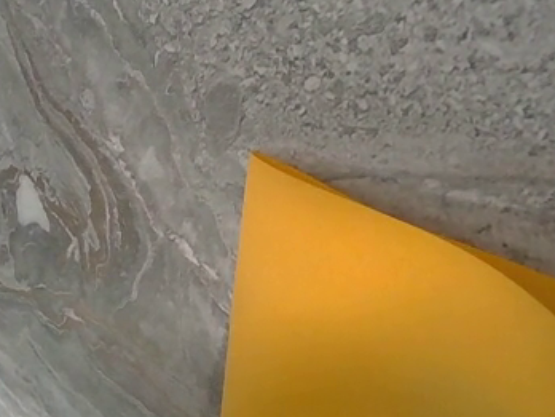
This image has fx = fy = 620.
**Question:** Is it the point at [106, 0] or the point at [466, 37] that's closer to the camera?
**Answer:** The point at [466, 37] is closest.

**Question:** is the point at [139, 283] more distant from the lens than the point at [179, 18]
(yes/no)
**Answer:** Yes

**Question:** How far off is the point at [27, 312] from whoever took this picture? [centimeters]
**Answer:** Maybe 21.0 cm.

